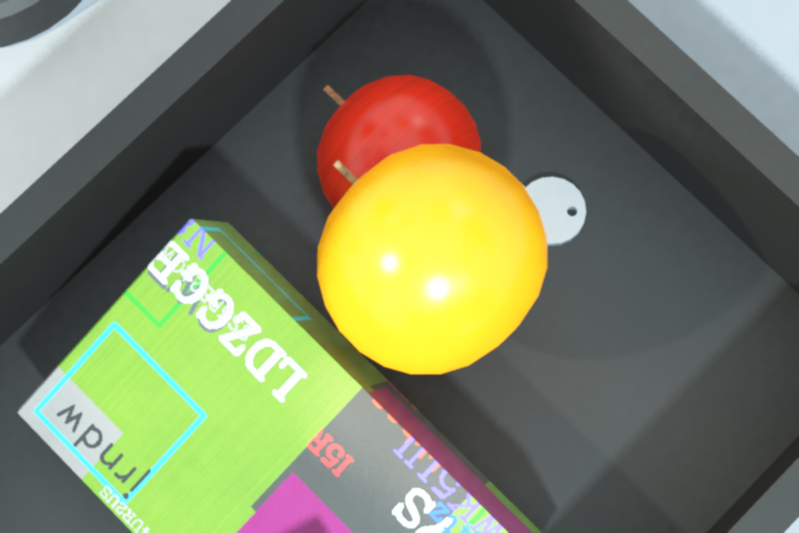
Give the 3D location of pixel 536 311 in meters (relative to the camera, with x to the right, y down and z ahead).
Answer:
(0.051, 0.017, 0.668)

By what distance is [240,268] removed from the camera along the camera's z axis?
604 mm

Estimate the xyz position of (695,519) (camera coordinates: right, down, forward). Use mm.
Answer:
(108, 92, 651)

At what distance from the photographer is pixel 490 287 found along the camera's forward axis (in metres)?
0.560

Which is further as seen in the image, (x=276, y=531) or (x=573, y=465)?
(x=573, y=465)

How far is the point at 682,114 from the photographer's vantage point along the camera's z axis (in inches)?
24.48

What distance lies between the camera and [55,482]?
0.654 m

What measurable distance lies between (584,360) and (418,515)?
108 mm

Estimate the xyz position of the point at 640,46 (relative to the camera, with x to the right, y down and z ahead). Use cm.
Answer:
(8.3, -7.6, 61.6)

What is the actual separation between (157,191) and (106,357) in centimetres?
8.4

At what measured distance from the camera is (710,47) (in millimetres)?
695

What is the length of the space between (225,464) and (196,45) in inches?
5.69

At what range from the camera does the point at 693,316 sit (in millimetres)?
668

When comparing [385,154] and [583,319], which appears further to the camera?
[583,319]

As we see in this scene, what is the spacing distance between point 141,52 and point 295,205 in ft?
0.287

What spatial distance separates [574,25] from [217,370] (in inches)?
6.98

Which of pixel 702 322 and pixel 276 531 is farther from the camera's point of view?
pixel 702 322

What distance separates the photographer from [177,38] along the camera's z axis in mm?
695

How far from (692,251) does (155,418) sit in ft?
0.697

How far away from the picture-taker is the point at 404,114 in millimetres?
623

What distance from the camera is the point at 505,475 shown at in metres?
0.654
